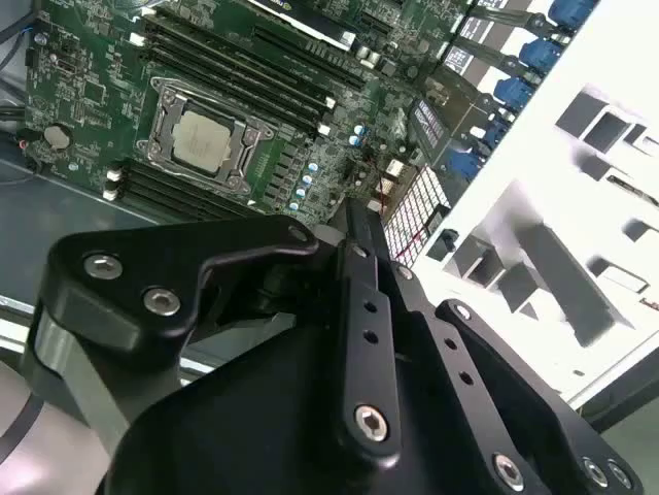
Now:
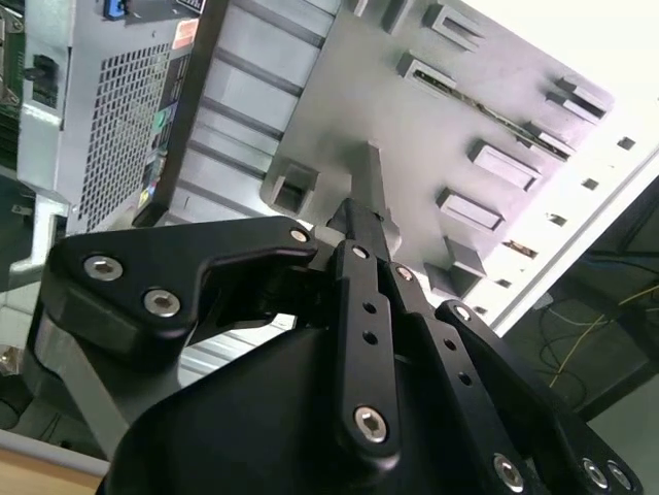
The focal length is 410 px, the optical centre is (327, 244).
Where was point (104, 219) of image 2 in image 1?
hidden
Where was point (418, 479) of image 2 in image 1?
on the gripper
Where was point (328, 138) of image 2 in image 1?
[510, 220]
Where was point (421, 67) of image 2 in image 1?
[615, 174]
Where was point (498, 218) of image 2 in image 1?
[646, 284]
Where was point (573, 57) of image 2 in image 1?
out of view
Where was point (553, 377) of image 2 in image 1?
hidden
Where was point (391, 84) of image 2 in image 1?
[575, 179]
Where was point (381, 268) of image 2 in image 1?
on the gripper
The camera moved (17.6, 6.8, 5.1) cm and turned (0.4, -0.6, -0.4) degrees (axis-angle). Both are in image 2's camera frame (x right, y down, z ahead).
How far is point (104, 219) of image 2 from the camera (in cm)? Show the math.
Same point in image 1: hidden, so can't triangulate
Depth ≈ 26.3 cm
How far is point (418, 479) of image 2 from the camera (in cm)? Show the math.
Same point in image 1: it moves with the camera, so can't triangulate
Depth ≈ 6.7 cm
